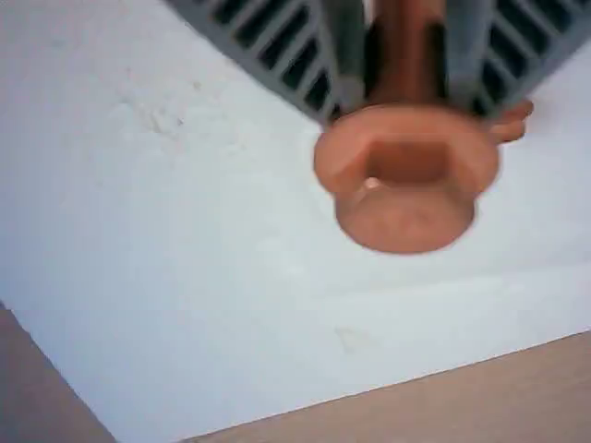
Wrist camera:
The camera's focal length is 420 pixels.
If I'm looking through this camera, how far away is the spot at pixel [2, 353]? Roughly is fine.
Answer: Close to 23 centimetres.
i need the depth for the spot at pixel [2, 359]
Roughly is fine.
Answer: The spot at pixel [2, 359] sits about 23 centimetres away.
